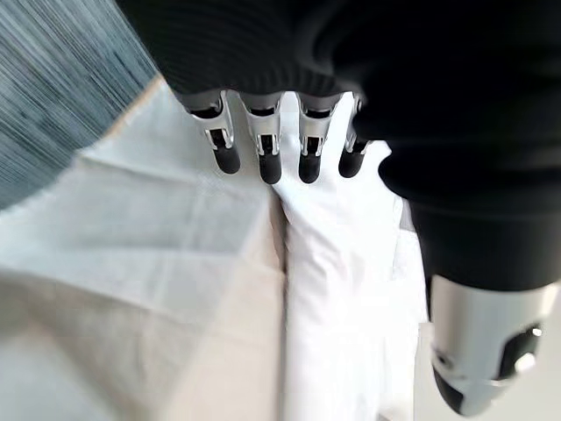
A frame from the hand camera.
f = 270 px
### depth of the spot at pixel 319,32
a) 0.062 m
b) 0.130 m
a) 0.062 m

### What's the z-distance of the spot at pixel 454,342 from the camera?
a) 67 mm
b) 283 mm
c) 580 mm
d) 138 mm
a) 67 mm

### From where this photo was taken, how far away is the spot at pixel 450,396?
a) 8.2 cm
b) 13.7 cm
a) 8.2 cm

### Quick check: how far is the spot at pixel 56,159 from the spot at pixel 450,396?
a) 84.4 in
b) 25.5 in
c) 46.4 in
b) 25.5 in

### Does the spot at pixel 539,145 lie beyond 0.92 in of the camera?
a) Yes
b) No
a) Yes

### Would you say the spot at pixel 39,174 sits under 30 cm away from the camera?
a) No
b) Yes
a) No

